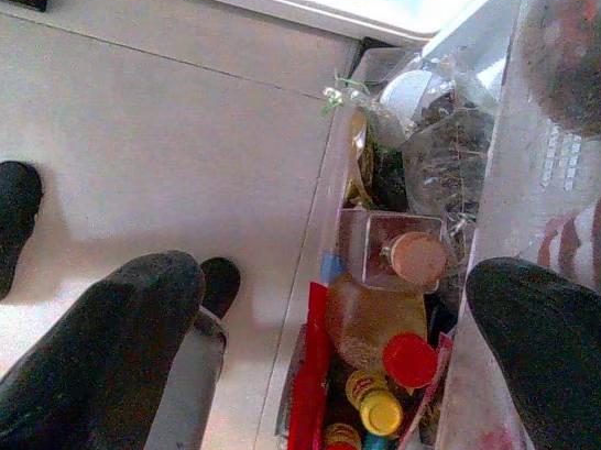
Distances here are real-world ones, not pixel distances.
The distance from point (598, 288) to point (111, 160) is 0.625 m.
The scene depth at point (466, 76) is 0.408 m.
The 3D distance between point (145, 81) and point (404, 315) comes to 0.473 m.
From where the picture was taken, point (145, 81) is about 0.616 m away.
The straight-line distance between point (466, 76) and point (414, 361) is 0.260 m.
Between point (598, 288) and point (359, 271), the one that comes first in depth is point (598, 288).
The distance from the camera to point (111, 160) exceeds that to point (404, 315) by 0.238 m.
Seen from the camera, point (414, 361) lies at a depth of 0.325 m.
